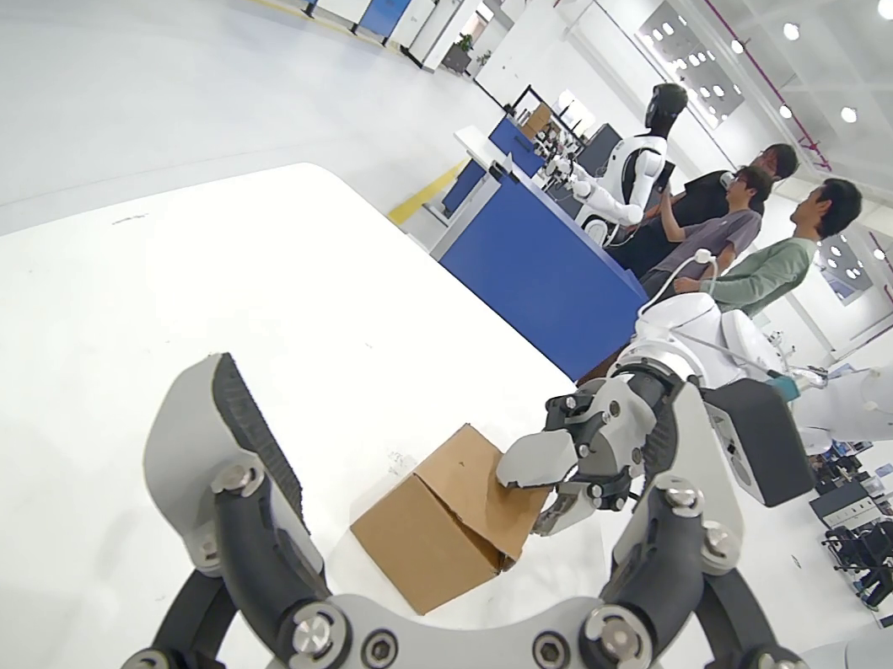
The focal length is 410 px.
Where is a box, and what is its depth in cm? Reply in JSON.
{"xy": [449, 527], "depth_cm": 24.5}
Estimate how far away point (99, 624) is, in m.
0.17
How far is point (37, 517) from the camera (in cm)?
17.8
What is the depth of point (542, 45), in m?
5.90
